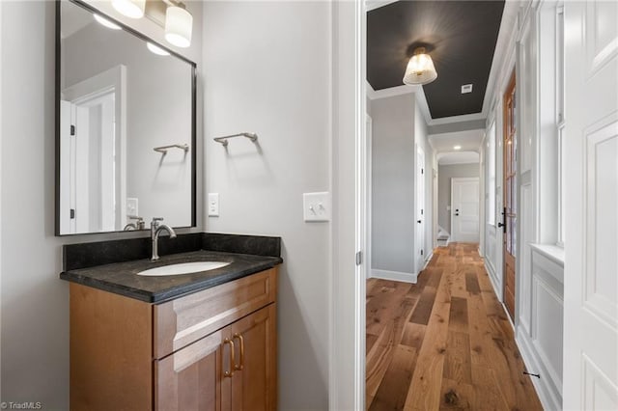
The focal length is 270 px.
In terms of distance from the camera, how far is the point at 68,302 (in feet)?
3.46

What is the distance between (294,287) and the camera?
127 centimetres

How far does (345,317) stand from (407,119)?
333 centimetres

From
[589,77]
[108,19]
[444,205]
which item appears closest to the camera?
[589,77]

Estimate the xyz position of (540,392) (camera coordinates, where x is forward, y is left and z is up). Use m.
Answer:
(1.52, -1.29, -1.05)

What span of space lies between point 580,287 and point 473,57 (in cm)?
299

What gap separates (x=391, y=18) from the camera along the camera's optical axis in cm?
229

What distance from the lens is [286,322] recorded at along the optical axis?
4.23 ft

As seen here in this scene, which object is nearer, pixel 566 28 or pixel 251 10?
pixel 566 28

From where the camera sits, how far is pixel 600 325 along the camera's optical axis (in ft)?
2.09

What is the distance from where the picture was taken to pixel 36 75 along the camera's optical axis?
3.24 ft

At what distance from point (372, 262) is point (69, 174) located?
143 inches

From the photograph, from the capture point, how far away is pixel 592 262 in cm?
68

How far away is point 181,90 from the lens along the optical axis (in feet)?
4.88

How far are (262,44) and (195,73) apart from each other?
44 cm

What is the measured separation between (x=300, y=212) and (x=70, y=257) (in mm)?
920

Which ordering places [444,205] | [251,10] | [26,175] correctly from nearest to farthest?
[26,175], [251,10], [444,205]

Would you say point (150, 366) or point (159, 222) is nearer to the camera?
point (150, 366)

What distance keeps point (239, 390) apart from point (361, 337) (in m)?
0.53

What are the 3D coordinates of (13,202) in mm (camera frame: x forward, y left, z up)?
(929, 1010, 12)

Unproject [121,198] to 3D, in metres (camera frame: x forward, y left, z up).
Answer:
(1.25, 0.86, 0.03)

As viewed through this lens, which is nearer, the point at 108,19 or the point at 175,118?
the point at 108,19

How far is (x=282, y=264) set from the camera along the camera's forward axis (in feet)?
4.28
